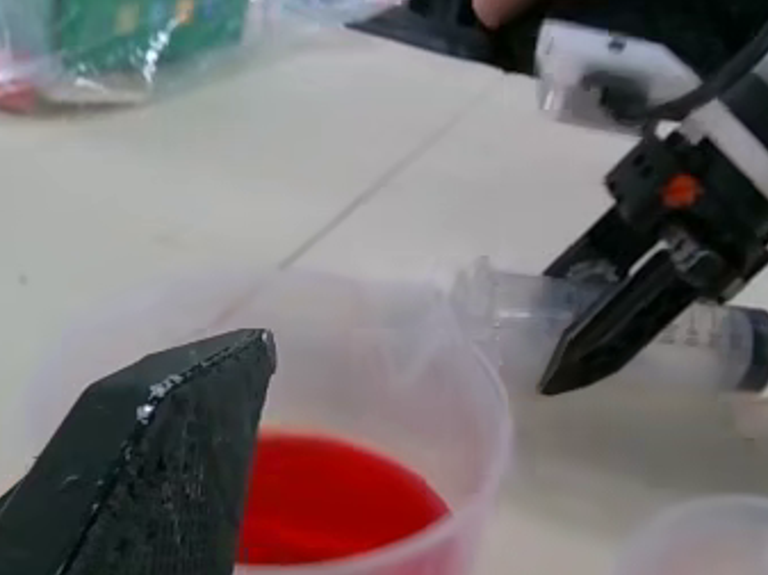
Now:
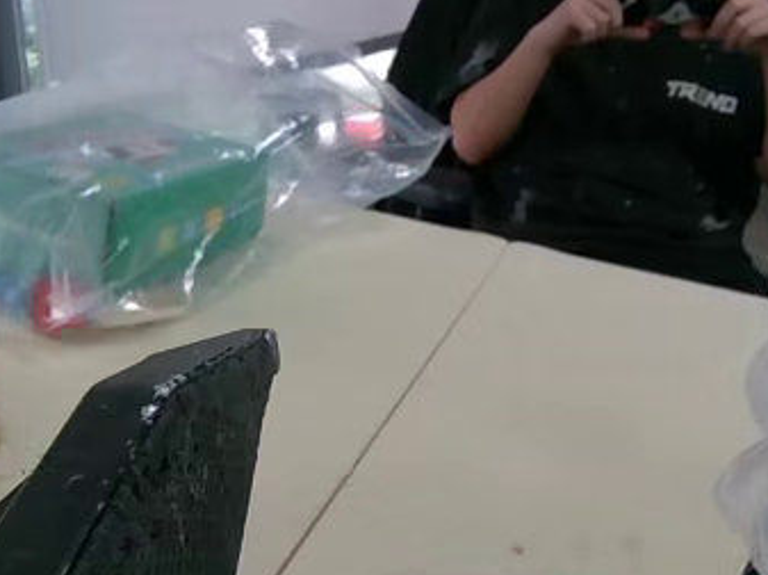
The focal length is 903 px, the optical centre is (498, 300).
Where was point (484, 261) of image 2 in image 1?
[469, 92]
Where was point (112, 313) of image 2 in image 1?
[60, 86]
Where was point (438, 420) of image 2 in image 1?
[397, 221]
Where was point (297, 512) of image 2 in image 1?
[225, 285]
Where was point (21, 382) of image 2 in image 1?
out of view
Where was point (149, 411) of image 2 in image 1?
on the gripper
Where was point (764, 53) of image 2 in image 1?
out of view
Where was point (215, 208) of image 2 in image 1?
out of view
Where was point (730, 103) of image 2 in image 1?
out of view
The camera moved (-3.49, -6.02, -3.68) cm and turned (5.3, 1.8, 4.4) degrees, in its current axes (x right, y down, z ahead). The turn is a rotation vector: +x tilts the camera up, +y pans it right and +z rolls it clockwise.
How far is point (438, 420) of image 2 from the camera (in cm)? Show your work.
Same point in image 1: (397, 221)
Lens distortion: small
Corrected for the turn = (397, 221) rotated by (-5.3, -1.8, -4.4) degrees = (366, 314)
Parallax in y = 314 − 420 = -106 px
Pixels from centre = 314 − 300 = 14 px
Depth = (focal length × move down − pixels from centre × move ahead) / parallax = (903 × (-6.02) − 14 × (-3.68)) / (-106) = (-5436.06 − (-51.52)) / (-106) = -5384.54 / (-106) = 50.8 cm
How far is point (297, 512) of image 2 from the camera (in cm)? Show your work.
Same point in image 1: (225, 285)
Lens distortion: small
Corrected for the turn = (225, 285) rotated by (-5.3, -1.8, -4.4) degrees = (196, 391)
Parallax in y = 391 − 512 = -121 px
Pixels from centre = 391 − 300 = 91 px
Depth = (focal length × move down − pixels from centre × move ahead) / parallax = (903 × (-6.02) − 91 × (-3.68)) / (-121) = (-5436.06 − (-334.88)) / (-121) = -5101.18 / (-121) = 42.2 cm
